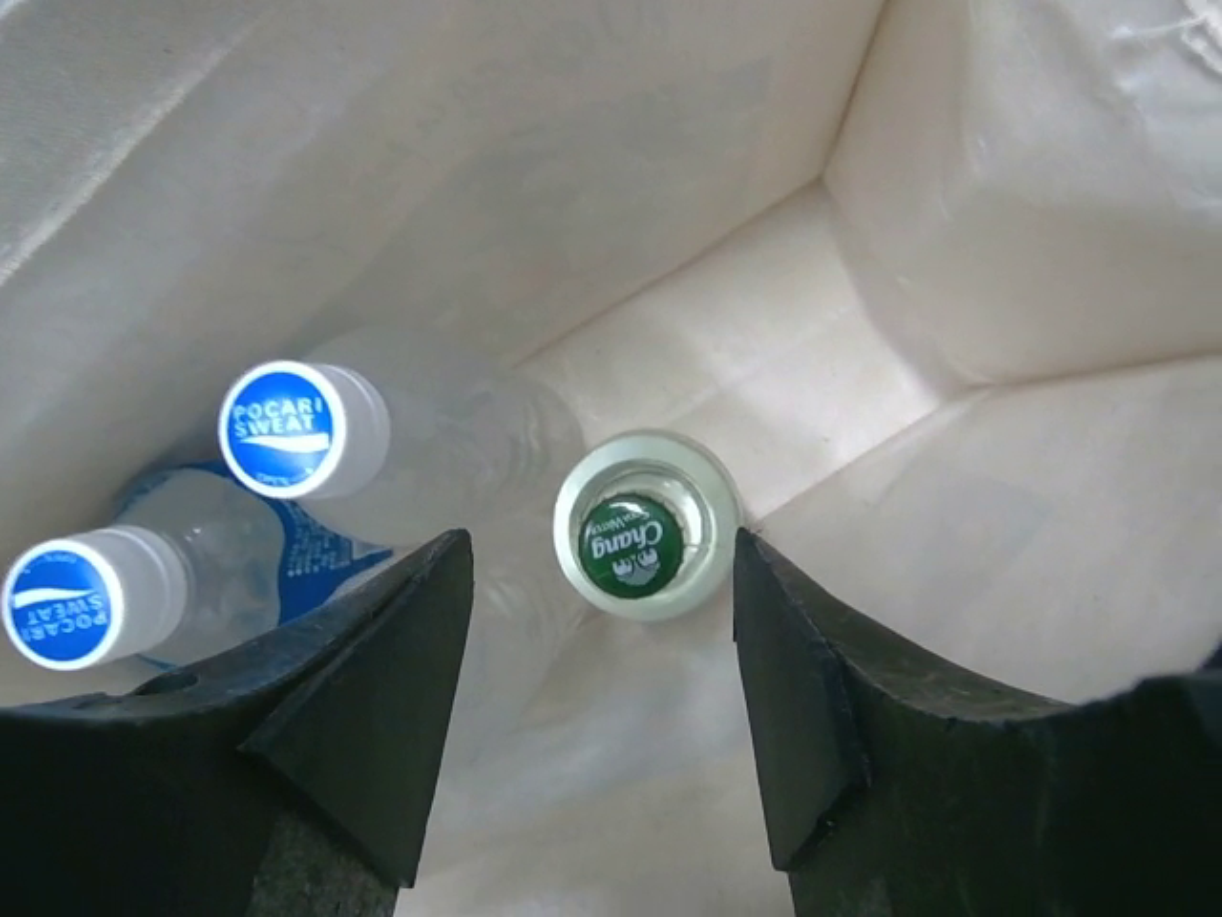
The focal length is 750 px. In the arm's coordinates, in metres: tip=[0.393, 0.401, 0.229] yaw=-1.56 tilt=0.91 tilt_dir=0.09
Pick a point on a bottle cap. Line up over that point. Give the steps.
Bottle cap: pixel (100, 597)
Going straight down, the gripper lands at: (622, 532)
Error right in the picture ≈ -0.111 m
Error up in the picture ≈ -0.013 m
Picture right, in the arm's axes = (cos(yaw), sin(yaw)) = (cos(-1.56), sin(-1.56)) = (0.011, -1.000)
Picture up, in the arm's axes = (-sin(yaw), cos(yaw)) = (1.000, 0.011)
Move = error right × picture right + error up × picture up = -0.111 × (0.011, -1.000) + (-0.013) × (1.000, 0.011) = (-0.014, 0.111) m
Target = tip + move = (0.393, 0.401) + (-0.014, 0.111) = (0.379, 0.512) m
Distance to move = √((-0.014)² + 0.111²) = 0.112 m
Already lined up (within 0.02 m)? 0.112 ≥ 0.02, so no
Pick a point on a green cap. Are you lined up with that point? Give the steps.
Green cap: pixel (631, 545)
Going straight down, the gripper lands at: (622, 532)
Error right in the picture ≈ 0.002 m
Error up in the picture ≈ -0.003 m
Picture right, in the arm's axes = (cos(yaw), sin(yaw)) = (cos(-1.56), sin(-1.56)) = (0.011, -1.000)
Picture up, in the arm's axes = (-sin(yaw), cos(yaw)) = (1.000, 0.011)
Move = error right × picture right + error up × picture up = 0.002 × (0.011, -1.000) + (-0.003) × (1.000, 0.011) = (-0.003, -0.002) m
Target = tip + move = (0.393, 0.401) + (-0.003, -0.002) = (0.390, 0.399) m
Distance to move = √((-0.003)² + (-0.002)²) = 0.004 m
Lined up (within 0.02 m)? 0.004 < 0.02, so yes
